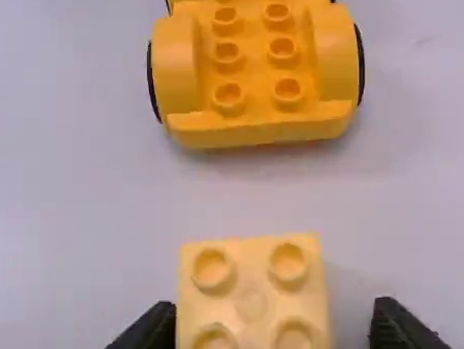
Query: What lateral offset do the fingertips have to make up to be aligned with the block at (252, 320), in m? Digits only. Positive means right.
Result: -0.005
Query: From the hand camera, give the block at (252, 320)'s vertical offset from the gripper centerline. Use m. Digits only. Count down as positive.
Result: -0.012
Query: What distance is the block at (252, 320) from the camera at, in m? Digits only.
Result: 0.080
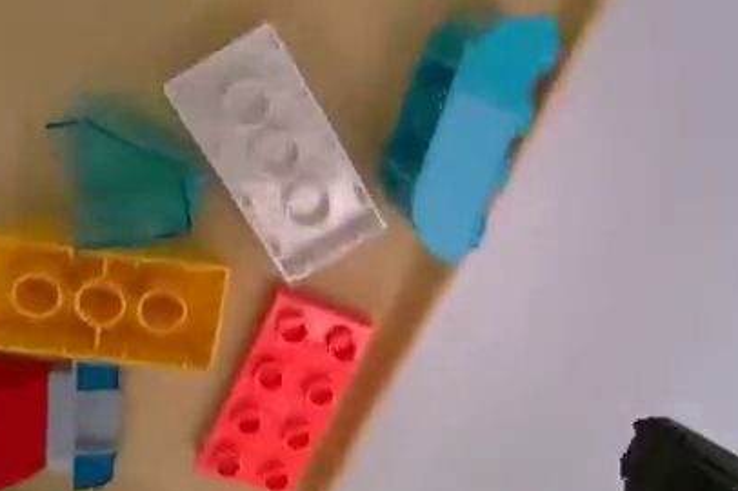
Query: What lateral offset do the fingertips have to make up to be aligned with the yellow-orange brick at (99, 300), in m? Digits only. Count right as positive.
Result: -0.048
Query: From the hand camera, give the white brick at (275, 151)'s vertical offset from the gripper centerline. Use m. Digits only. Positive means down.
Result: -0.003
Query: What distance is the red brick at (282, 391) from the camera at, in m? Digits only.
Result: 0.210
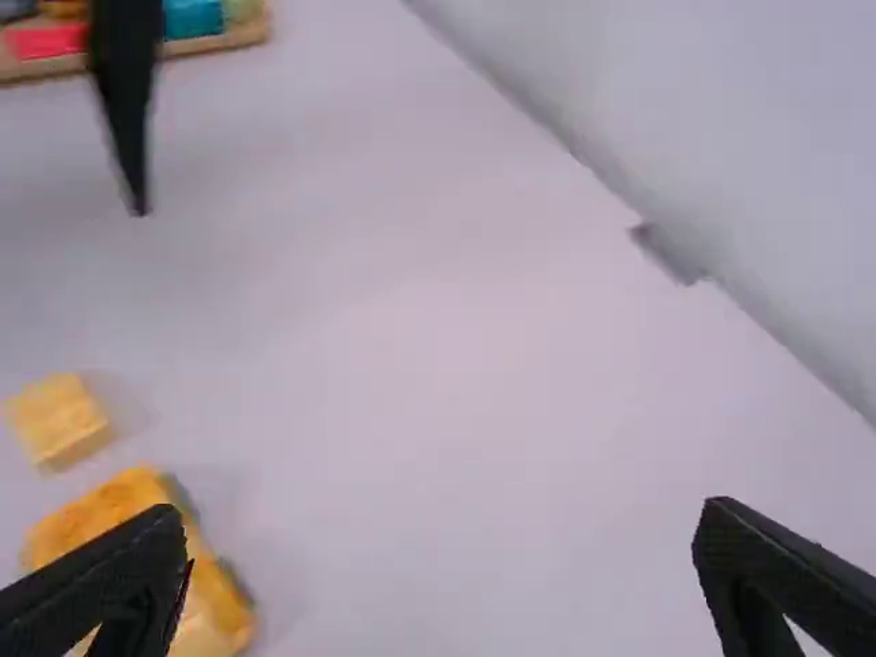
Query: What lateral offset do the fingertips have to make up to be aligned with the loose block at (59, 419), in m? Digits only. Count right as positive.
Result: -0.182
Query: From the hand camera, give the car at (219, 604)'s vertical offset from the gripper centerline. Use m. Digits only. Use signs: + is down.
Result: 0.118
Query: What distance is the loose block at (59, 419) from the camera at, in m? Digits only.
Result: 0.253
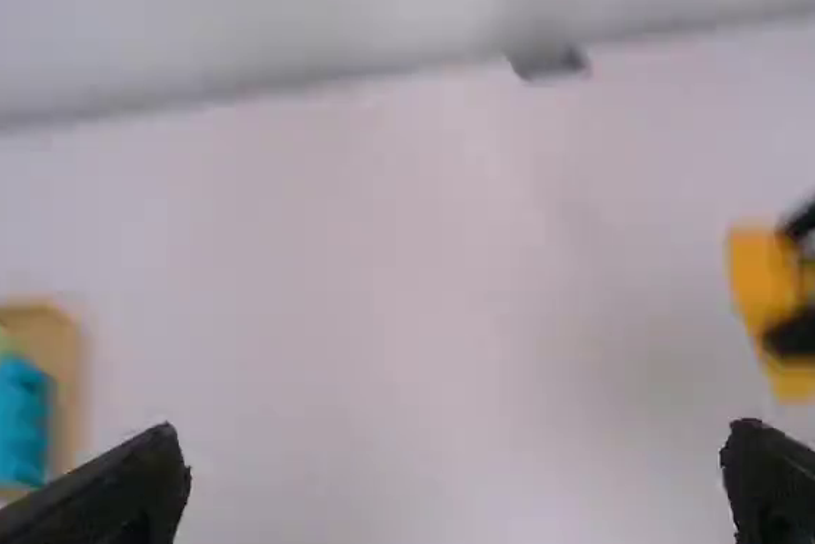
Query: What lateral offset do the fingertips have to make up to be aligned with the teal block at (13, 421), in m? Digits only. Positive means right.
Result: -0.212
Query: What distance is the teal block at (13, 421) from the camera at, in m? Digits only.
Result: 0.265
